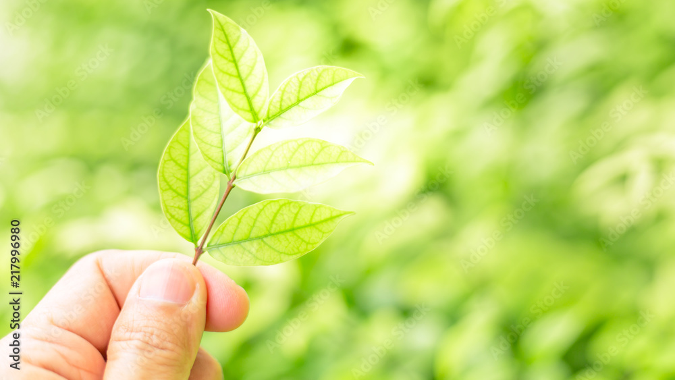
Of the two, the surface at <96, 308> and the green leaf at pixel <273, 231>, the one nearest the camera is the green leaf at pixel <273, 231>.
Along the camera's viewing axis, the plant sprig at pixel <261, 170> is 15.1 cm out.
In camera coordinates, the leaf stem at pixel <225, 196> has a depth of 14.9 cm.
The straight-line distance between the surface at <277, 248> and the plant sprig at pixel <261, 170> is 2.0 cm.
